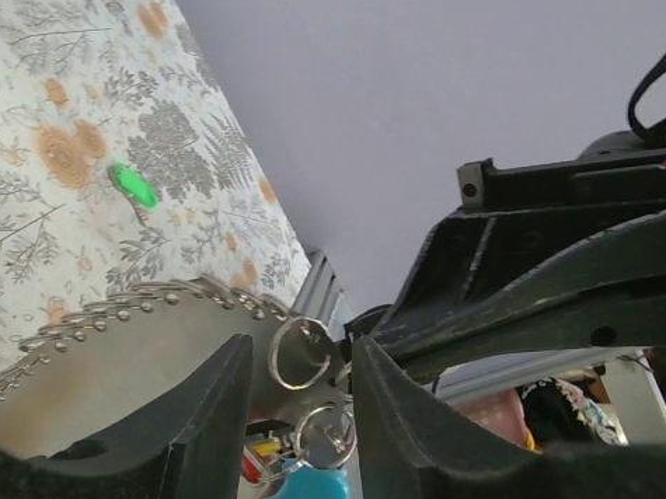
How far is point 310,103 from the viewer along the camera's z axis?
2.457 ft

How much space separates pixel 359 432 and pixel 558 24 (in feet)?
2.27

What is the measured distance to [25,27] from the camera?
0.38 m

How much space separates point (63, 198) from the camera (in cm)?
34.4

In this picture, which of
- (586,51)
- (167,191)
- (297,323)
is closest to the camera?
(297,323)

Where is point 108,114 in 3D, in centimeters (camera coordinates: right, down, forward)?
(-17.9, -10.8, 43.3)

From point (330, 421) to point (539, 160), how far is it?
0.65 metres

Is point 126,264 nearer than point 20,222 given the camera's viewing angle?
No

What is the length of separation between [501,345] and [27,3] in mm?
406

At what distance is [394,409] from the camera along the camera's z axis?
3.63 inches

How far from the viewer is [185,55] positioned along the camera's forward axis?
0.63 metres

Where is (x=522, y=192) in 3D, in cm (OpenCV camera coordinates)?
(7.6, -2.3, 22.3)

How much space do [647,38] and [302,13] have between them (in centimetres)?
42.1

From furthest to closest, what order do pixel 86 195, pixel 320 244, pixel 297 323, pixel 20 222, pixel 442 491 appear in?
1. pixel 320 244
2. pixel 86 195
3. pixel 20 222
4. pixel 297 323
5. pixel 442 491

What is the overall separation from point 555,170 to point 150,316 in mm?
157

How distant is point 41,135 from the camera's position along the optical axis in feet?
1.14

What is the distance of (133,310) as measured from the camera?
0.560 ft

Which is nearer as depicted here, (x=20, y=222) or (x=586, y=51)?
(x=20, y=222)

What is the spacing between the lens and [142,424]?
0.08 m

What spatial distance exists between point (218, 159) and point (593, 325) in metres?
0.49

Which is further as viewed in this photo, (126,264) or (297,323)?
(126,264)

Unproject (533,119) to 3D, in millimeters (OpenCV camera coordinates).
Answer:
(260, -168, 725)

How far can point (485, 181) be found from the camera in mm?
226
